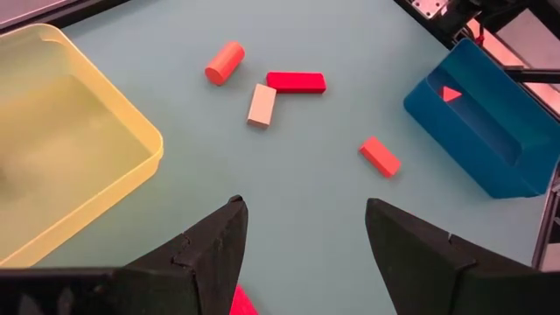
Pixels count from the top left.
<question>Does the orange bar at x=259, y=117 appear on the left or right relative to the tool tip?</question>
<answer>Left</answer>
<question>What's the approach distance from the fingertips to the orange cylinder?</question>
<answer>0.300 metres</answer>
<question>you're the gripper. is the red bar at x=290, y=82 less than 0.2 metres from your fingertips?</question>
<answer>Nope</answer>
<question>How far left or right should I steer the arm to line up with the orange cylinder?</question>
<answer>Left: 0.093 metres</answer>
<question>fingertips to the orange bar at x=259, y=117, forward component along the gripper's pointing direction only?</question>
<answer>0.281 metres</answer>
